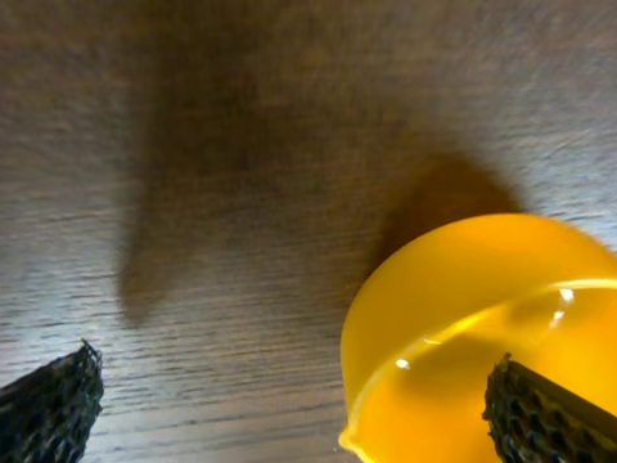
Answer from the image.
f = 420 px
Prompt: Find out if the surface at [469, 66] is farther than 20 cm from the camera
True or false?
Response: false

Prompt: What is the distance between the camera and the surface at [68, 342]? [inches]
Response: roughly 4.3 in

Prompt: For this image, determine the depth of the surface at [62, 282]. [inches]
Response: roughly 4.0 in

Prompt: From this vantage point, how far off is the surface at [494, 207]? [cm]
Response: roughly 9.9 cm

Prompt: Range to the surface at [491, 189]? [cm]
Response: roughly 9.7 cm

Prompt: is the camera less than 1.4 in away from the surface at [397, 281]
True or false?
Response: false

